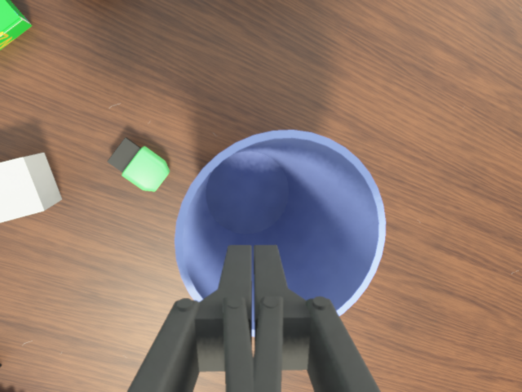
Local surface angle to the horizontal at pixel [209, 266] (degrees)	82°
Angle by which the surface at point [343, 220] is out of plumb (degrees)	8°
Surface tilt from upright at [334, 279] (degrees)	7°
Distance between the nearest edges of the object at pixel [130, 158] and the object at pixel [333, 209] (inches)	0.8 in
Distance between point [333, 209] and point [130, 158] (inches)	4.8 in
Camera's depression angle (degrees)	74°
